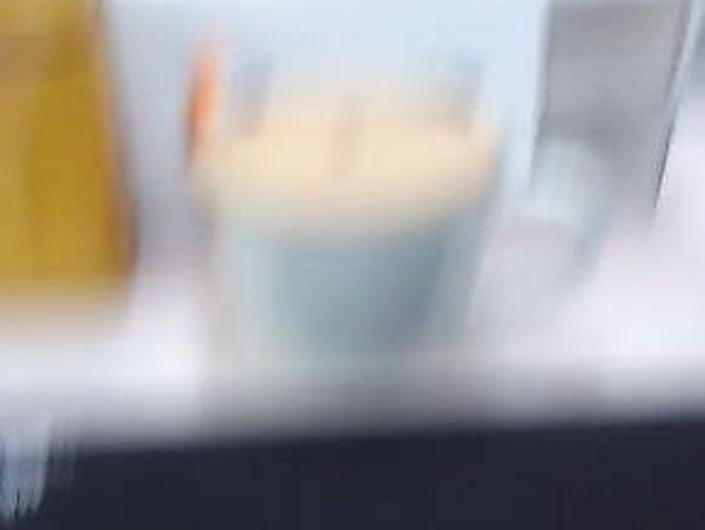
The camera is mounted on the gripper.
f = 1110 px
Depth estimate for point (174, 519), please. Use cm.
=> 32.1 cm
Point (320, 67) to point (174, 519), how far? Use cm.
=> 19.7 cm
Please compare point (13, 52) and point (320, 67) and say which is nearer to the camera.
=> point (13, 52)
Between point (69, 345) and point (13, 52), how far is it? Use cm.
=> 11.0 cm
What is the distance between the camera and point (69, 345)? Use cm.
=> 40.8 cm
